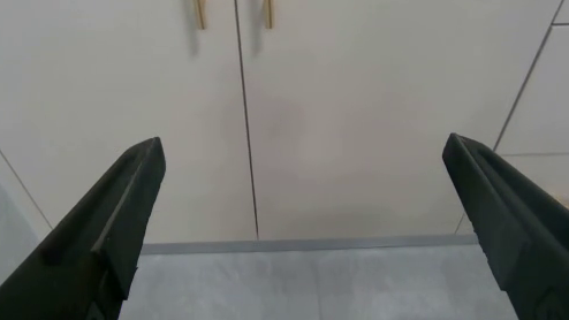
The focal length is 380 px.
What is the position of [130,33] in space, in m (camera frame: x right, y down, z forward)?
(-0.196, -0.159, 0.470)

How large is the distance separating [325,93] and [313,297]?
457 millimetres

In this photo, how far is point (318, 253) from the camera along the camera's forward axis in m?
0.863

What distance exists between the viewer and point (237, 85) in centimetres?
52.5

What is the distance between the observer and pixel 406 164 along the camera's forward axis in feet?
2.084

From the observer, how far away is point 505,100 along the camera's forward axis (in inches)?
22.01

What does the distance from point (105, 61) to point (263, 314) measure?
55.4cm

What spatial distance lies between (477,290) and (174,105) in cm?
71.7

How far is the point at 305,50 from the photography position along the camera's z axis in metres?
0.494

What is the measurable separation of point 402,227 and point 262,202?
0.944 ft

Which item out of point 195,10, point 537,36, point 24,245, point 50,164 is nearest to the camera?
point 195,10

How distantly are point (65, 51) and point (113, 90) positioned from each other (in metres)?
0.075

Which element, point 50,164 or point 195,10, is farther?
point 50,164

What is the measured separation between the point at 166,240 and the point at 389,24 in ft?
1.867

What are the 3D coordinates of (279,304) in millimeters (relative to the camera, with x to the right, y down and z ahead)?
(-13, 301, 775)

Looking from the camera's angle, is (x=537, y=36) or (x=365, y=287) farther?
(x=365, y=287)

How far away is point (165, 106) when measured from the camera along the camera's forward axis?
54.3cm

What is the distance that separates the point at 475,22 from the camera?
1.571 feet

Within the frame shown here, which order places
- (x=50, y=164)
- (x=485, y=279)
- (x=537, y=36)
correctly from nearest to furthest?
(x=537, y=36) < (x=50, y=164) < (x=485, y=279)

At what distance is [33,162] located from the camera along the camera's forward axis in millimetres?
605

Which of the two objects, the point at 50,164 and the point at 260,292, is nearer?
the point at 50,164

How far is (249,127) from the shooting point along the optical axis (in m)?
0.574

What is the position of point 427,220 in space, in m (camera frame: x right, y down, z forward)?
(0.278, 0.119, 0.737)
